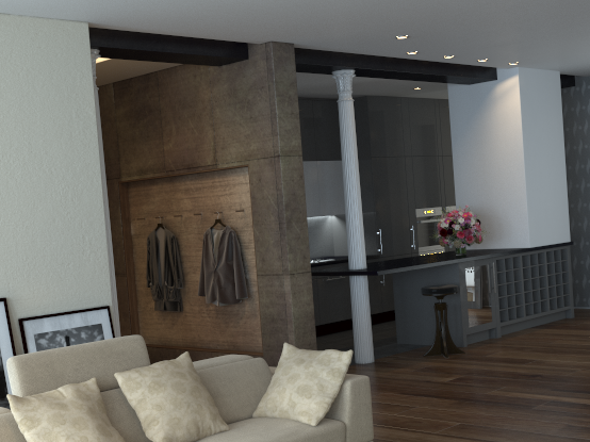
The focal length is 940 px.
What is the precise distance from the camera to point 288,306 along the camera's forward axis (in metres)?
8.05

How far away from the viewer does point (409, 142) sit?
12.9m

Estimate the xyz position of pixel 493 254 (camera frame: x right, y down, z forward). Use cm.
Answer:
(216, 36, 1022)

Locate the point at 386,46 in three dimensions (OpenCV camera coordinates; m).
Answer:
(0.83, -1.60, 8.69)

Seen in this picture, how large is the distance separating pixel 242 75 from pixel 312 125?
397 centimetres

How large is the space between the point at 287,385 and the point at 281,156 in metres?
3.10

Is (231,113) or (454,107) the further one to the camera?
(454,107)

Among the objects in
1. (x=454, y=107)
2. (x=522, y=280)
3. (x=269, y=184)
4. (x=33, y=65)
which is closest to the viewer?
(x=33, y=65)

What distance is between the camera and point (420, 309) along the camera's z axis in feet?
33.6

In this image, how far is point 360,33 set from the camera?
7962 mm

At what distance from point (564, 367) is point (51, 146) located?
4757 millimetres

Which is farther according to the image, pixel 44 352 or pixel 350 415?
pixel 350 415

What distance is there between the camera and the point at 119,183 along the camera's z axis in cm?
972

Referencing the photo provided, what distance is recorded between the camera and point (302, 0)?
6.56 metres

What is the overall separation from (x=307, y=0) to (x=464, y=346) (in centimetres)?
467

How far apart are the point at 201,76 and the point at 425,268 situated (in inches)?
128

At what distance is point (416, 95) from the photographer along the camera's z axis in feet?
42.0

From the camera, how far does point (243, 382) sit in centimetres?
546

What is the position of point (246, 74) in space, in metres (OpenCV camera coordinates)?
(-0.42, -1.27, 8.24)

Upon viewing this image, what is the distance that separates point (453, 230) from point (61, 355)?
6207mm

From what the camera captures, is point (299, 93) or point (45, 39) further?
point (299, 93)

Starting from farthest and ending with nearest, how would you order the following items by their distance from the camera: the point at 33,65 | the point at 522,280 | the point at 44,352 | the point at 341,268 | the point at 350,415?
1. the point at 522,280
2. the point at 341,268
3. the point at 33,65
4. the point at 350,415
5. the point at 44,352

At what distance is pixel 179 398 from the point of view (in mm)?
4923
